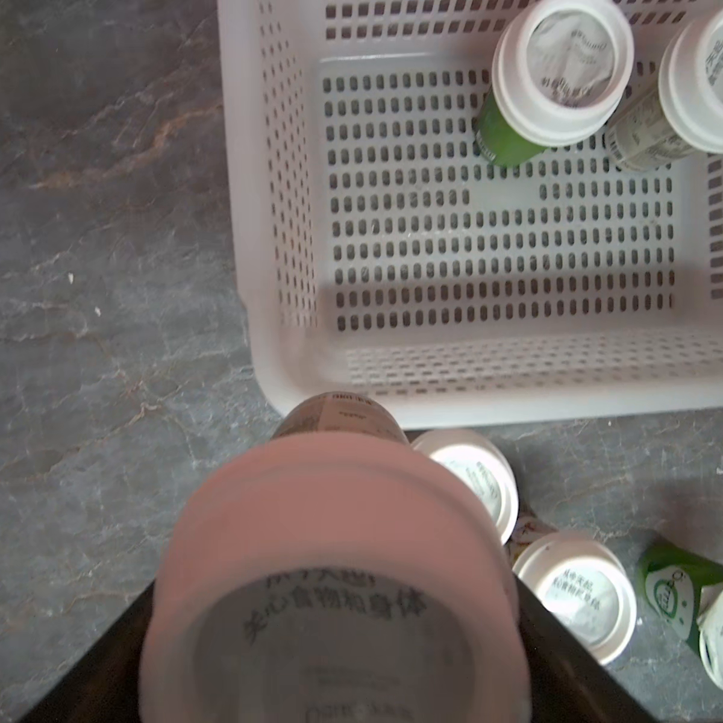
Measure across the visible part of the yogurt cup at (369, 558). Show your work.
True size ≈ 5.8 cm
Opposite edges: (164, 558), (504, 558)
Apparent size = 504 − 164 = 340 px
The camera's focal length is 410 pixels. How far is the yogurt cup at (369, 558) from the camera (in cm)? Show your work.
Depth = focal length × true size ÷ apparent size = 410 × 5.8 ÷ 340 = 7.0 cm
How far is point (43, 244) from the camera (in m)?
0.29
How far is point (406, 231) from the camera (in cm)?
29.3
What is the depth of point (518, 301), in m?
0.30
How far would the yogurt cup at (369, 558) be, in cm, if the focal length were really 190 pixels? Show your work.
Depth = focal length × true size ÷ apparent size = 190 × 5.8 ÷ 340 = 3.2 cm
